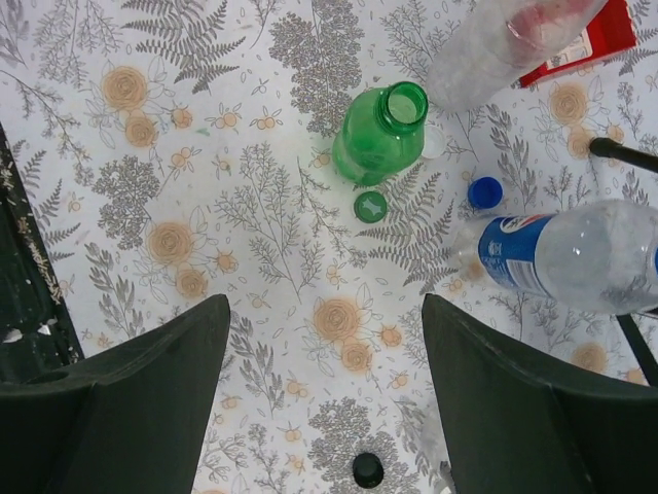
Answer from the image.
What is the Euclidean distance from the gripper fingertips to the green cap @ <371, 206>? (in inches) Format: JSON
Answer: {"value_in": 9.4}
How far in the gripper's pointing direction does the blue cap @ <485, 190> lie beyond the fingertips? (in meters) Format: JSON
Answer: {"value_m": 0.211}
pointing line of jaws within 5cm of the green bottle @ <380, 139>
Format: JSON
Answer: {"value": true}
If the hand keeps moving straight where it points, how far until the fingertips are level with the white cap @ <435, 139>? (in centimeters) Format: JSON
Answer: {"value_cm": 25.1}
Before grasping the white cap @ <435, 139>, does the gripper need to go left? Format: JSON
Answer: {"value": false}
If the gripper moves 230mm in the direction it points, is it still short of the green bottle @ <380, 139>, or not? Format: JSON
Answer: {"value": false}
